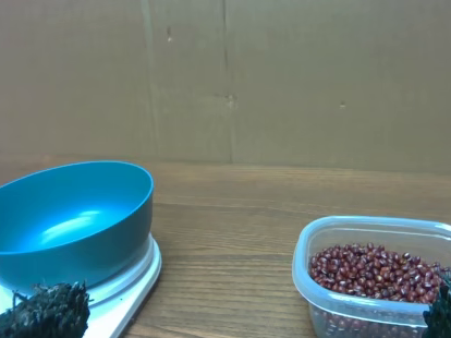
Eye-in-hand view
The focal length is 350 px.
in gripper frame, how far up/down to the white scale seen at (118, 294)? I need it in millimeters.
Down by 165 mm
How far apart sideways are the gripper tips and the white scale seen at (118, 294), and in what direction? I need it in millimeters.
Left by 133 mm
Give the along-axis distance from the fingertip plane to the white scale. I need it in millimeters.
About 174 mm
